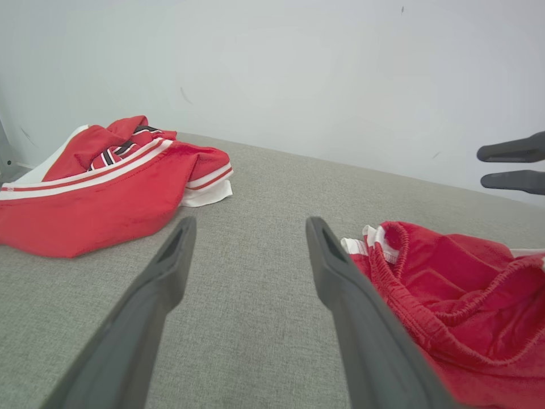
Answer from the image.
The z-distance from the camera to point <241, 113> is 58.8 cm.
The z-distance from the camera to point <101, 92> is 58.2 cm.
The z-distance from the camera to point <143, 95> is 58.0 cm.
The z-distance from the camera to point <218, 218> is 27.6 cm.
The z-distance from the camera to point <32, 247> is 20.6 cm.
The z-distance from the camera to point <322, 165> is 43.9 cm.
Along the camera's viewing axis, point <78, 26> is 51.0 cm out.
